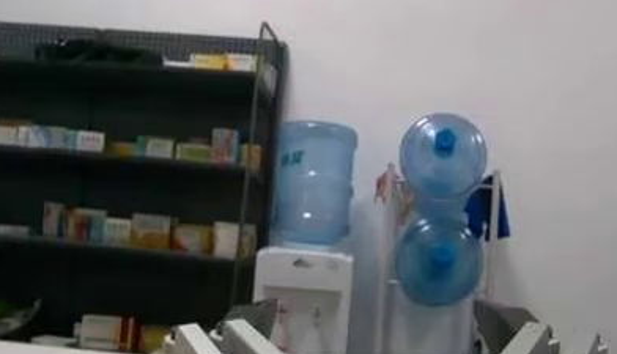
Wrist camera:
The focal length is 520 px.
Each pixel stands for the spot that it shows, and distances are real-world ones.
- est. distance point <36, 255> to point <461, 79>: 5.8 feet
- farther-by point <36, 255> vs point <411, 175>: 1.6 feet
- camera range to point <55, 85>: 6.8 feet
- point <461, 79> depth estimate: 6.3 feet
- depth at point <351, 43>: 6.5 feet
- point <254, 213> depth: 6.5 feet
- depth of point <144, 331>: 6.3 feet
